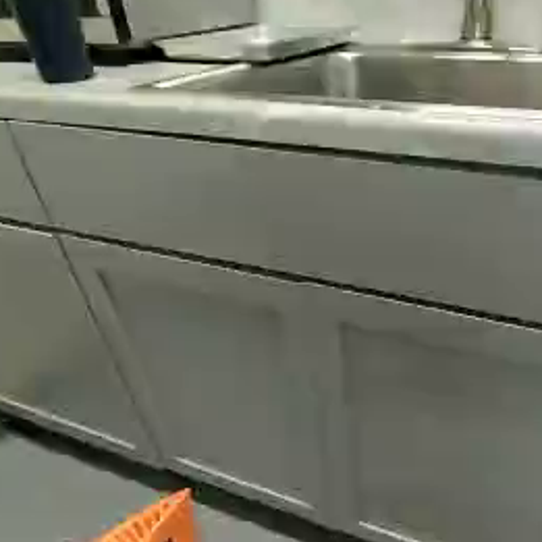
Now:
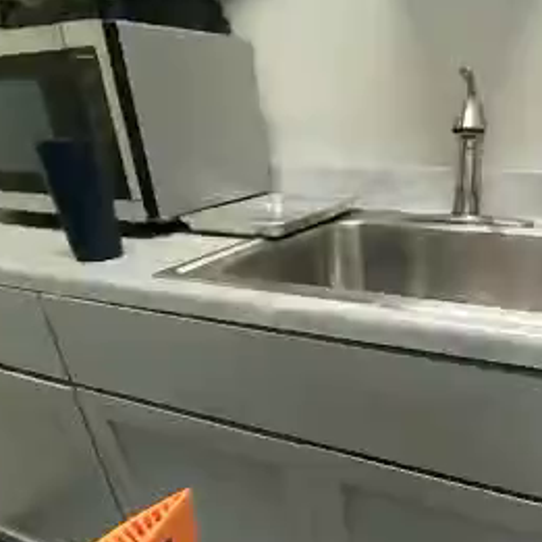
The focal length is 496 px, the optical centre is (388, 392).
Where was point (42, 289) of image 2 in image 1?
[11, 116]
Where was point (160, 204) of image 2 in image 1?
[132, 24]
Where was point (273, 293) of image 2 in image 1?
[261, 102]
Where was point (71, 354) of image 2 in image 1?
[50, 193]
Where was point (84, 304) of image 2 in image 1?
[58, 129]
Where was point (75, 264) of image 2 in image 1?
[43, 86]
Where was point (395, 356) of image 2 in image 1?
[397, 166]
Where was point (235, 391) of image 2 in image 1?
[227, 223]
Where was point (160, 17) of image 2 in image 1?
out of view
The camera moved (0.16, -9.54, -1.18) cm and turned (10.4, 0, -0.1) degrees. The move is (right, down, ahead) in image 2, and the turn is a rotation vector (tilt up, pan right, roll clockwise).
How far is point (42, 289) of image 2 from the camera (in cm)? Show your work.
In image 1: (11, 116)
Lens distortion: too large to triangulate
Depth ≈ 71.4 cm
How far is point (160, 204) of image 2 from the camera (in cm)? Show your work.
In image 1: (132, 24)
Lens distortion: too large to triangulate
Depth ≈ 83.6 cm
